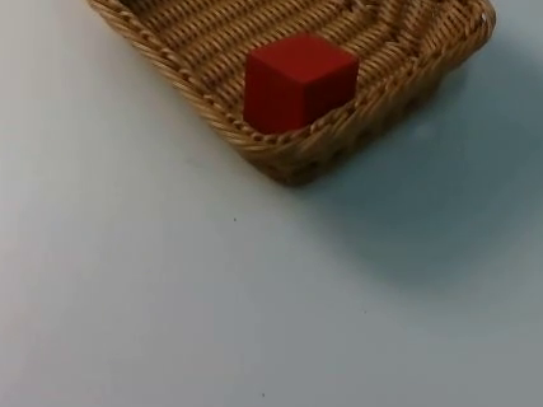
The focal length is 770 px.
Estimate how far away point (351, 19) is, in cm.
57.8
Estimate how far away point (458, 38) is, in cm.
47.9
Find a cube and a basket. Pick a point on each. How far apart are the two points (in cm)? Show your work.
Cube: pixel (298, 82), depth ≈ 43.6 cm
Basket: pixel (478, 19), depth ≈ 48.9 cm
Offset across the image ≈ 12.0 cm
Depth offset = 48.9 - 43.6 = 5.3 cm
Total distance = √(offset across the image² + depth offset²) = √(12.0² + 5.3²) = 13.1 cm
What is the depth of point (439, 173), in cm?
48.7
